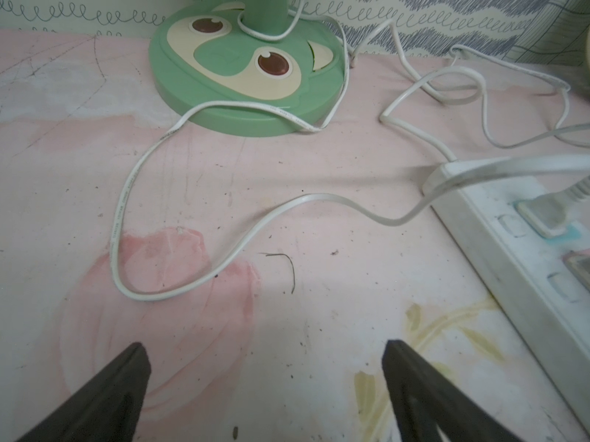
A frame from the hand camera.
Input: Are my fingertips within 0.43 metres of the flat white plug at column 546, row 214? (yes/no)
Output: Yes.
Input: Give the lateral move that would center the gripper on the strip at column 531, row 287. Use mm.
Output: Right: 161 millimetres.
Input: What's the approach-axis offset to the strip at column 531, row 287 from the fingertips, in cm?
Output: 5.4 centimetres.
